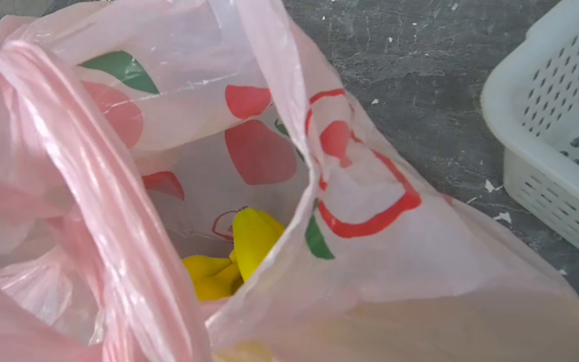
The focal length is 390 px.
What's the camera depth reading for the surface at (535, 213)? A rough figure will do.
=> The depth of the surface at (535, 213) is 33 centimetres.
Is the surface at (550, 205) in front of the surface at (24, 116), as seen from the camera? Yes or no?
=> No
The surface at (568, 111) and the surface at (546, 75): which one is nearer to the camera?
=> In the comparison between the surface at (568, 111) and the surface at (546, 75), the closer to the camera is the surface at (546, 75).
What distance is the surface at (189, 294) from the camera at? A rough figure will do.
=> The camera sees the surface at (189, 294) at a depth of 8 centimetres.
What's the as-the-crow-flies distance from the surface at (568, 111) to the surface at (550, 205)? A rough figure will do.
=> Going straight from the surface at (568, 111) to the surface at (550, 205) covers 8 centimetres.
